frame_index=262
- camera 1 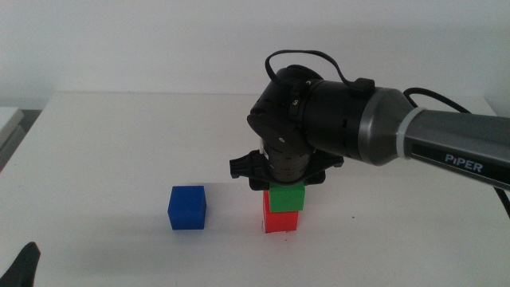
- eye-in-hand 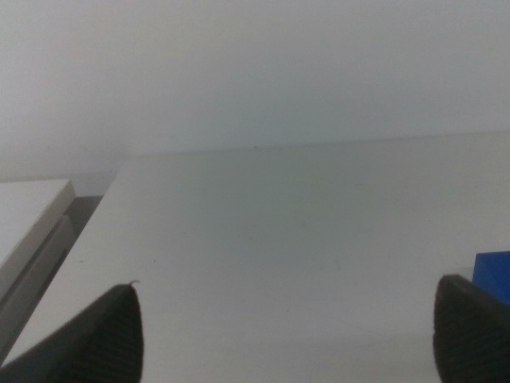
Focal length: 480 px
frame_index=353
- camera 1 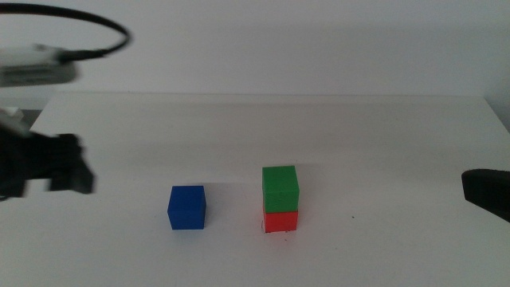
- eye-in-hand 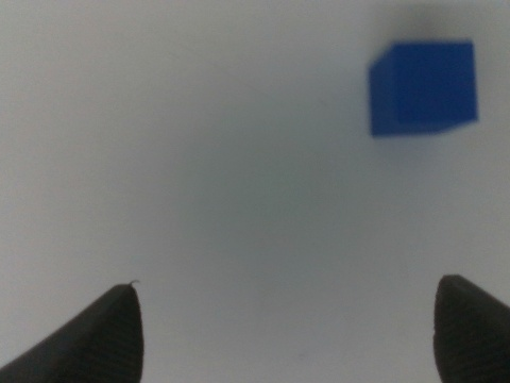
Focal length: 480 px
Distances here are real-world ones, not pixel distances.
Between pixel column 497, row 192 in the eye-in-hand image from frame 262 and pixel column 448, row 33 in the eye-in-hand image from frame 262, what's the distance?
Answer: Around 199 millimetres.
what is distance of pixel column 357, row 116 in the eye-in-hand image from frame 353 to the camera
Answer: Depth: 318 millimetres.
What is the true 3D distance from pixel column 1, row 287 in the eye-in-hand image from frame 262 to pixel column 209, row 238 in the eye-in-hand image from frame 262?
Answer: 194 millimetres
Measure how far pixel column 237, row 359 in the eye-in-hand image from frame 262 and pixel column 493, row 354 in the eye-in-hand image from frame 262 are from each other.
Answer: 262 millimetres or so.
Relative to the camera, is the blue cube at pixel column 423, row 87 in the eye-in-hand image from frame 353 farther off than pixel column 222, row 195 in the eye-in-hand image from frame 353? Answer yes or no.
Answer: no
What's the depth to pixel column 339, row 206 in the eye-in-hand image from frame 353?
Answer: Depth: 316 millimetres.
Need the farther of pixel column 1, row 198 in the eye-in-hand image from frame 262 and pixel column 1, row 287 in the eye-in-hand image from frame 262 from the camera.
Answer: Pixel column 1, row 198 in the eye-in-hand image from frame 262, by depth.
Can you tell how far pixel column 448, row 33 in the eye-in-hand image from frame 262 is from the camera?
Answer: It's roughly 549 millimetres from the lens.
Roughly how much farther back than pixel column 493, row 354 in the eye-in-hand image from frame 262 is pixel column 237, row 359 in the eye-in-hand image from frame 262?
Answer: Something like 241 millimetres.
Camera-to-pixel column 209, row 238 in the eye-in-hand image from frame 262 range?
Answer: That's 459 millimetres.
